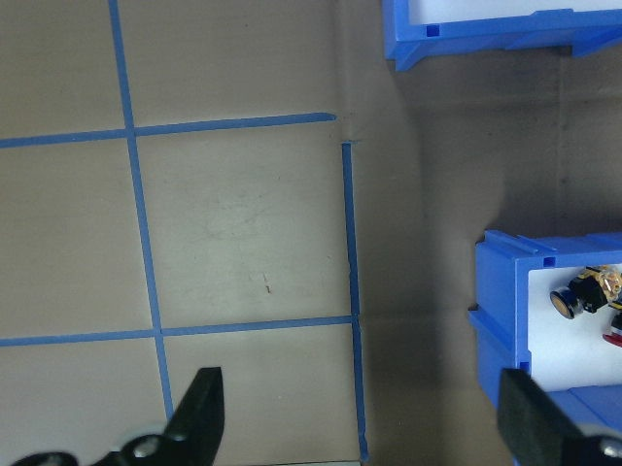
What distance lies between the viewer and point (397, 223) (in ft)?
1.715

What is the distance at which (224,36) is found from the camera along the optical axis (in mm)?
489

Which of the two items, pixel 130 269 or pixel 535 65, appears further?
pixel 130 269

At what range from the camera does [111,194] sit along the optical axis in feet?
1.707

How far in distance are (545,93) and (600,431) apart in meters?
0.354

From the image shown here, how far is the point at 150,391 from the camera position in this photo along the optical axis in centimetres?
56.3

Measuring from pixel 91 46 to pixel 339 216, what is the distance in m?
0.332

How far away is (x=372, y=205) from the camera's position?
1.704 feet

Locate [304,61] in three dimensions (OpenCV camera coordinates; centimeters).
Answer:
(-1.1, -18.9, 49.3)

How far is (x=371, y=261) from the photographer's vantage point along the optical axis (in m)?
0.531

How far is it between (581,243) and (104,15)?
55.5 centimetres

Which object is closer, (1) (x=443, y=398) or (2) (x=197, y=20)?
(2) (x=197, y=20)

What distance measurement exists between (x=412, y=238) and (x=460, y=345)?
0.481ft

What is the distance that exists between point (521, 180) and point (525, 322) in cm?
18.7

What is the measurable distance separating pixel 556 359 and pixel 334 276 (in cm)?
27.3

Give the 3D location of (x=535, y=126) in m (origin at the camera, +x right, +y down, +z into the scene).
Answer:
(0.246, -0.119, 0.502)

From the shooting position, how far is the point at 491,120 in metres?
0.501

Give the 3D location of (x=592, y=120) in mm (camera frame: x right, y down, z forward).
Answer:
(309, -126, 500)

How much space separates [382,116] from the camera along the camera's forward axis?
0.502 meters

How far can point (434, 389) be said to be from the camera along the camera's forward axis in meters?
0.558

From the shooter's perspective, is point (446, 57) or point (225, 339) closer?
point (446, 57)
